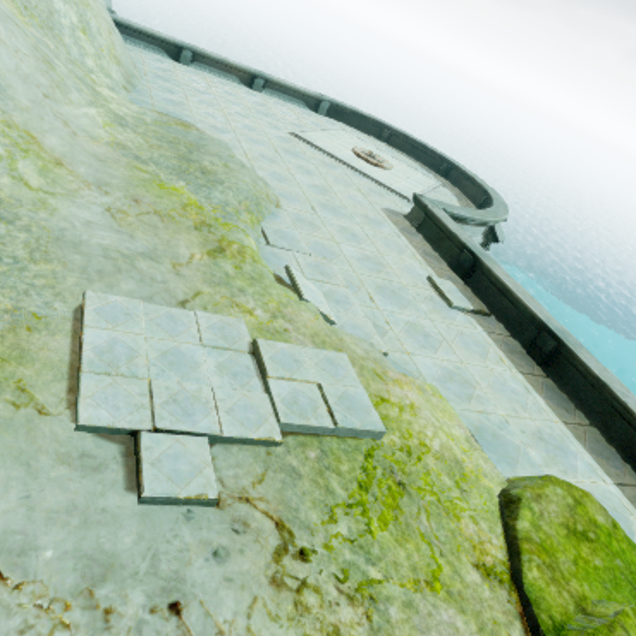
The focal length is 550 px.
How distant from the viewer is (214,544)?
5.38 metres

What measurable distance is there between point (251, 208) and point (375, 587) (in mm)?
9278

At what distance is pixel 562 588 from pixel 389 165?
19.7 metres

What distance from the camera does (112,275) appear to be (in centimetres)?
802

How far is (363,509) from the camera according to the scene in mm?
6605

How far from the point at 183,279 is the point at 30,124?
4659 mm

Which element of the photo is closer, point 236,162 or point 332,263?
point 332,263

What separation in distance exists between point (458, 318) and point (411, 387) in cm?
520

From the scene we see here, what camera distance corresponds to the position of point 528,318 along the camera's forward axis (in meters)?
14.3

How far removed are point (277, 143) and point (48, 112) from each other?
10.4 metres

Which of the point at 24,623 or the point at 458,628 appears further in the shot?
the point at 458,628

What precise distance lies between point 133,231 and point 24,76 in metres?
4.90

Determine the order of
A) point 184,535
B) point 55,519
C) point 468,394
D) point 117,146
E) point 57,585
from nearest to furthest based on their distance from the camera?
point 57,585, point 55,519, point 184,535, point 468,394, point 117,146

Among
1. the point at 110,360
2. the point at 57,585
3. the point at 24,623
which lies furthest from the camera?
the point at 110,360

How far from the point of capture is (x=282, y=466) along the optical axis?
6573 mm

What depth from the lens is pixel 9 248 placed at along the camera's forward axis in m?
7.37

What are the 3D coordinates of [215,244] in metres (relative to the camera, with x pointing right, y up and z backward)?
(-1.98, 1.42, -10.31)

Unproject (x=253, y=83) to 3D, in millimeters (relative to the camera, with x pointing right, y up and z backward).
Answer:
(-3188, 11470, -25956)

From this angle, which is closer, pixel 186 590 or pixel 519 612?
pixel 186 590

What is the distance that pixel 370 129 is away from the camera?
29.0 meters

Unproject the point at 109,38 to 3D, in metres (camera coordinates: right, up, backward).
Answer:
(-7.14, 9.55, -17.68)

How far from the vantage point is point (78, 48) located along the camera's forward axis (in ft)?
52.1

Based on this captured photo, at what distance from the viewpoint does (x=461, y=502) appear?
295 inches
